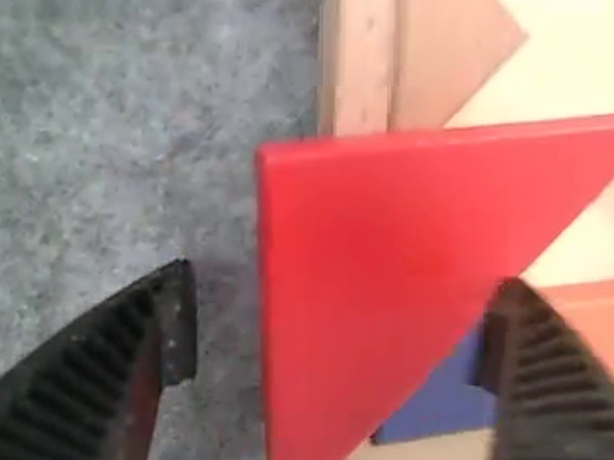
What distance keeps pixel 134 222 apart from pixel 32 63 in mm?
32

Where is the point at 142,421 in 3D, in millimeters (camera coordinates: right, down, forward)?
(-22, 26, 105)

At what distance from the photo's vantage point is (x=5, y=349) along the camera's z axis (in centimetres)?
13.1

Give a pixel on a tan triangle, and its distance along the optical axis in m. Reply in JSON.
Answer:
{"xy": [444, 16], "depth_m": 0.129}

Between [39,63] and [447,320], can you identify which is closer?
[39,63]

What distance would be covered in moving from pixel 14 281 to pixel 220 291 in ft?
0.12

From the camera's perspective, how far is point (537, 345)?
114 millimetres

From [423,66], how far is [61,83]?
6.1 centimetres

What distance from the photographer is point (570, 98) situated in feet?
0.49

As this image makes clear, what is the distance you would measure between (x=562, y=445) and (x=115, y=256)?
7.7 cm

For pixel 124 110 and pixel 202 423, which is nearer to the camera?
pixel 124 110

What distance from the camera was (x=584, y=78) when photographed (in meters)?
0.15

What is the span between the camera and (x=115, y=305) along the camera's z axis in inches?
4.42

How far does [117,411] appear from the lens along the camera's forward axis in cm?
9.6

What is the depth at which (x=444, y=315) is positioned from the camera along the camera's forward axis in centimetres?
14.3

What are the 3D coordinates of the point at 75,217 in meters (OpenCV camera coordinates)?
(-0.039, -0.002, 0.128)

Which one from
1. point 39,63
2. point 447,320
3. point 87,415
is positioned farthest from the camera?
point 447,320

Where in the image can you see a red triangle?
[410, 252]

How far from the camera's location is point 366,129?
0.430ft
